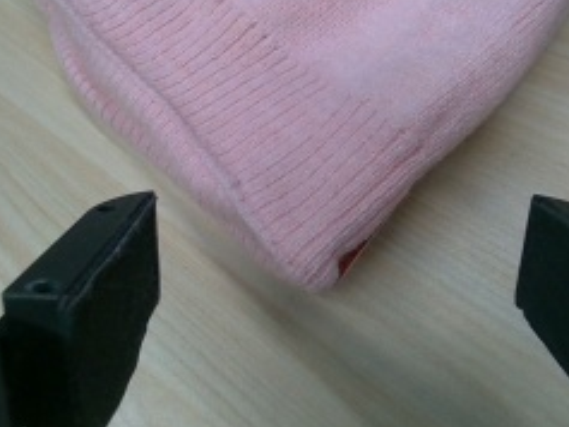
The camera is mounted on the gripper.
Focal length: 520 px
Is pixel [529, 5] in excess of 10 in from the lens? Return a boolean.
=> False
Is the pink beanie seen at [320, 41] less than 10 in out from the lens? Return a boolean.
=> True
